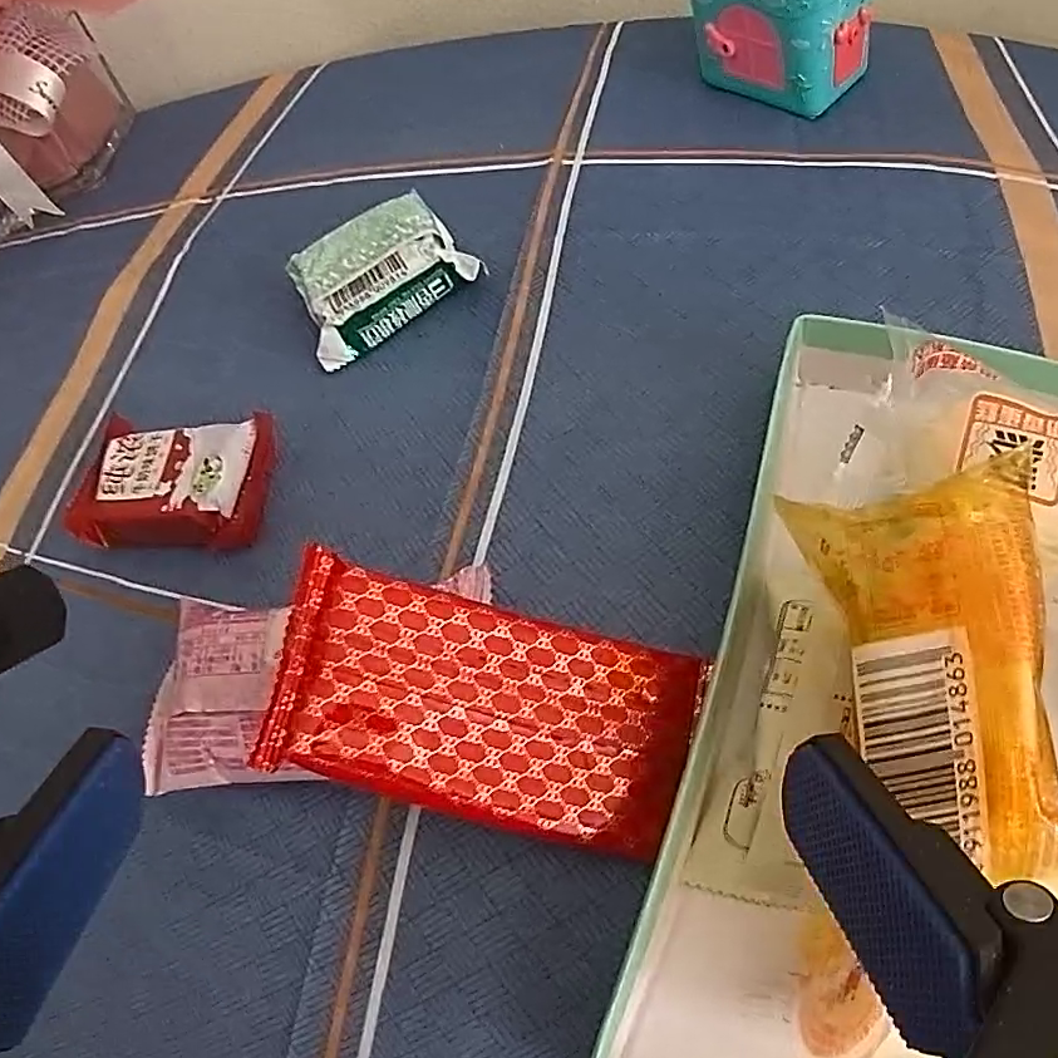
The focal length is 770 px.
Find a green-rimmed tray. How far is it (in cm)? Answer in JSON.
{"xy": [626, 982], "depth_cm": 14.6}
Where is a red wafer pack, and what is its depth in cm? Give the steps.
Location: (495, 718)
Edges: (452, 816), (506, 611)
Span in the image = sqrt((506 - 452)^2 + (816 - 611)^2) = 212 px
Actual span: about 5.4 cm
Depth = focal length * actual span / span in the image = 770 * 5.4 / 212 = 19.6 cm
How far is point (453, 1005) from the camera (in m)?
0.17
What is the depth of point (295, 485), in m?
0.28
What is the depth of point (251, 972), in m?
0.19
